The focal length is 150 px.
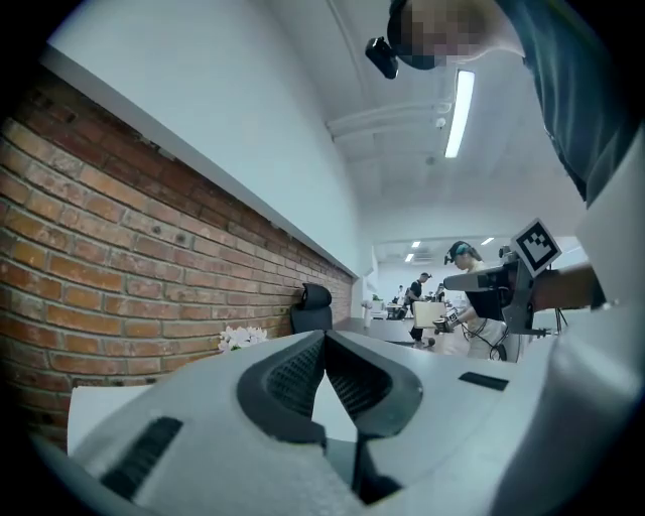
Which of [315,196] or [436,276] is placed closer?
[315,196]

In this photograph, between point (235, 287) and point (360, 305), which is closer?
point (235, 287)

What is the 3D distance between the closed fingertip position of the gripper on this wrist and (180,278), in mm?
552

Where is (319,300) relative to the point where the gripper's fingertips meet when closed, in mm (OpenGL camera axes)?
(-21, -257, -955)

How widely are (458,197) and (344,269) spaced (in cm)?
282.7

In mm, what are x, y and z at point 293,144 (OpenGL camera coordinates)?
(-172, 695, -800)

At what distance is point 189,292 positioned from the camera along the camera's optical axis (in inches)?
16.47

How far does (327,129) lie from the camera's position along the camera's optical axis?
1.40 m

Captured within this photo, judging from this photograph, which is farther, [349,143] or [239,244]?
[349,143]

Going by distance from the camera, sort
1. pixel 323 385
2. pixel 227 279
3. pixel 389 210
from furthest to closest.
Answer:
pixel 389 210 > pixel 227 279 > pixel 323 385

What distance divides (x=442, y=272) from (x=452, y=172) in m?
3.75

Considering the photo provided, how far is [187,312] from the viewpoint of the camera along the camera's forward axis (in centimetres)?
40.1

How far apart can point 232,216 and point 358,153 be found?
2.21m

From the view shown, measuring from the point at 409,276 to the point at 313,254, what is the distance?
4932 mm

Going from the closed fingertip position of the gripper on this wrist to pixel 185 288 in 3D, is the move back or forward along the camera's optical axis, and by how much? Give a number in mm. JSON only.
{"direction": "forward", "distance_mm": 296}

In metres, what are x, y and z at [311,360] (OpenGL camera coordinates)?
(-0.006, -0.068, -0.089)

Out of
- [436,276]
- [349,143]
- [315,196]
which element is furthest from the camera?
[436,276]

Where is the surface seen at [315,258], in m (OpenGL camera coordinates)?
(-0.052, -0.008, -1.355)

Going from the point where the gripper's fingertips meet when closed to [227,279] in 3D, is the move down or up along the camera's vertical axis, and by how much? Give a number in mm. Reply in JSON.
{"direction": "down", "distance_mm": 38}

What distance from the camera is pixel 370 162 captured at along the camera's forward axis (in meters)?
2.16

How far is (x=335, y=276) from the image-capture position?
1.82 metres

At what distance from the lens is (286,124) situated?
72.4cm

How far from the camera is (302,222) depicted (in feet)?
2.93

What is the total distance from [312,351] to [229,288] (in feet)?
2.02

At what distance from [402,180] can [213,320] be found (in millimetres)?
3381

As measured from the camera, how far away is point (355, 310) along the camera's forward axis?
251.5 cm

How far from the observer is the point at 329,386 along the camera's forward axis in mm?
445
